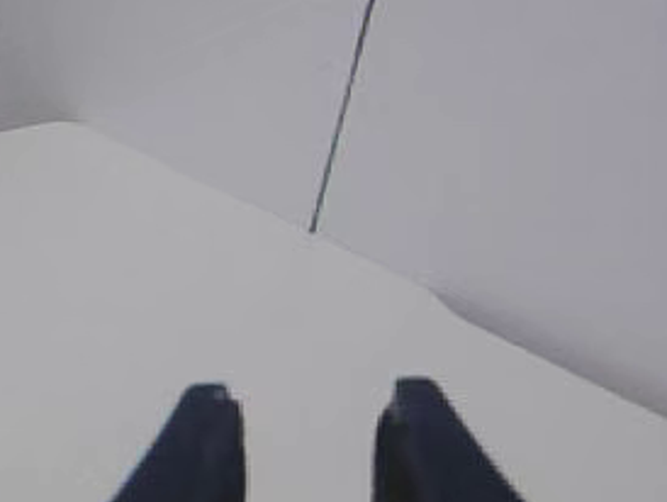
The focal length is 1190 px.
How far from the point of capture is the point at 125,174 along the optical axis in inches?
41.59

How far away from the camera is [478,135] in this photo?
90.4cm

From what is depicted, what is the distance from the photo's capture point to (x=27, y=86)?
3.857 feet

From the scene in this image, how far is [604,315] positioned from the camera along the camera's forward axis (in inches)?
35.01

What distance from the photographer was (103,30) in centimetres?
109.9

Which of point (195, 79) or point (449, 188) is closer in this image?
point (449, 188)

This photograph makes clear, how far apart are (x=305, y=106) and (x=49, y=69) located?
1.007ft

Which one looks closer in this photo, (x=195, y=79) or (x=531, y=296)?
(x=531, y=296)

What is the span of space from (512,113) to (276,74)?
0.219 metres

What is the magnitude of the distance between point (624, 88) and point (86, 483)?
1.463 ft

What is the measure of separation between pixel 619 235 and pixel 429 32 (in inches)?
8.13

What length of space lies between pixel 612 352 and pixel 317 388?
0.238m

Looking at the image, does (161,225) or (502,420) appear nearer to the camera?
(502,420)

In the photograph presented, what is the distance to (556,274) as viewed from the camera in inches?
35.51

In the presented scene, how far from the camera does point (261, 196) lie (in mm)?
1041

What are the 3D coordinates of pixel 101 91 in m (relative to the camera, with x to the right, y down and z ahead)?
(-0.220, -0.151, 1.120)

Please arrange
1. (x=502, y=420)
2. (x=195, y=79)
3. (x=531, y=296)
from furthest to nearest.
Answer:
(x=195, y=79), (x=531, y=296), (x=502, y=420)

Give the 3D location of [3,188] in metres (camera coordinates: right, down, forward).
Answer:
(-0.270, -0.051, 0.973)

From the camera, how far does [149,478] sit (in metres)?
0.097

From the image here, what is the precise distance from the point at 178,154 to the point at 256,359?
0.327 m

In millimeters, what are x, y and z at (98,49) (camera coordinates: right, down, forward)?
(-221, -189, 1109)

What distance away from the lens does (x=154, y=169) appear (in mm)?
1085

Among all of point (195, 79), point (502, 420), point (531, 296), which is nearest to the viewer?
point (502, 420)
